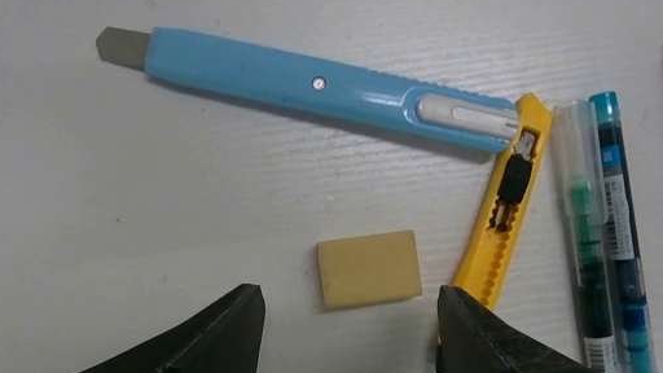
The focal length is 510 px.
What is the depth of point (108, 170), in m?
0.169
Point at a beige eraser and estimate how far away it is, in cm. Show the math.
Pixel: (372, 268)
Edges: (322, 276), (417, 263)
Span in pixels = √((417 − 322)² + (276 − 263)²) = 96 px
Actual span ≈ 3.1 cm
Distance from the camera = focal length × actual span / span in pixels = 510 × 3.1 / 96 = 16.5 cm
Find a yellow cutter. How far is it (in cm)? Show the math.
Pixel: (482, 272)
Edges: (485, 192), (527, 207)
Span in pixels = √((527 − 485)² + (207 − 192)²) = 45 px
Actual span ≈ 1.5 cm
Distance from the camera = focal length × actual span / span in pixels = 510 × 1.5 / 45 = 17.0 cm
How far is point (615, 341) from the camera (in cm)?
18.1
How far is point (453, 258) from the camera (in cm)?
17.9
